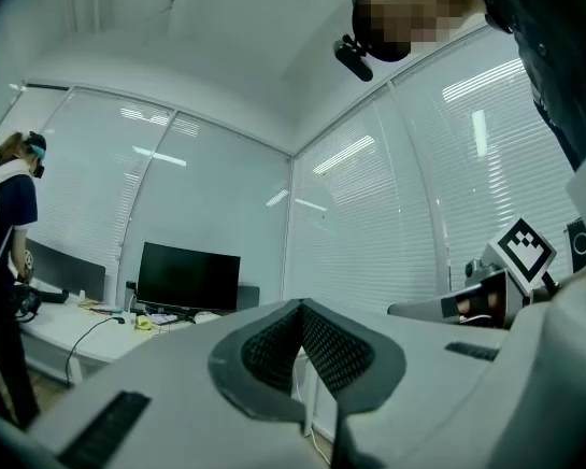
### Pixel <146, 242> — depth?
~83.1 cm.

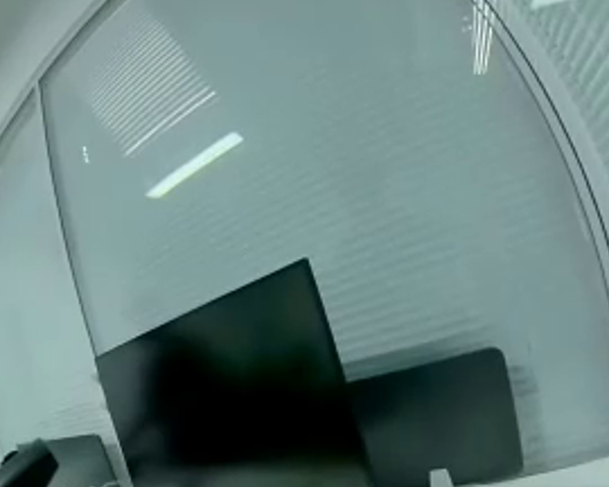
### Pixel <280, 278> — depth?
~50.0 cm.

